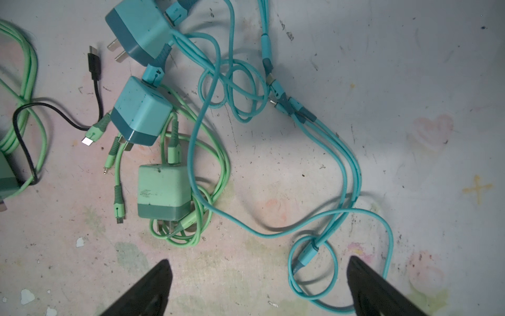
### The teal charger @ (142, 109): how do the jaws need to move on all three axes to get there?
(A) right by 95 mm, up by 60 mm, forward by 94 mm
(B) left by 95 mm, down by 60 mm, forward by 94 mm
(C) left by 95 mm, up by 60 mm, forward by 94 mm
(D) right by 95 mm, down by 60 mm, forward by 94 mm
(C) left by 95 mm, up by 60 mm, forward by 94 mm

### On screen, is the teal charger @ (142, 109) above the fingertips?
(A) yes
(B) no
(A) yes

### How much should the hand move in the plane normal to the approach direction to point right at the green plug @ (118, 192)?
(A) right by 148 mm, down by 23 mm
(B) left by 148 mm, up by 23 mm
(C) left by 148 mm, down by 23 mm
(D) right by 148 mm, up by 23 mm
(C) left by 148 mm, down by 23 mm

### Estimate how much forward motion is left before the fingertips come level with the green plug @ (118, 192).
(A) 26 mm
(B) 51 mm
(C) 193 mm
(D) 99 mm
(D) 99 mm

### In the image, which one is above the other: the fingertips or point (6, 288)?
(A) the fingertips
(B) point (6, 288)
(A) the fingertips

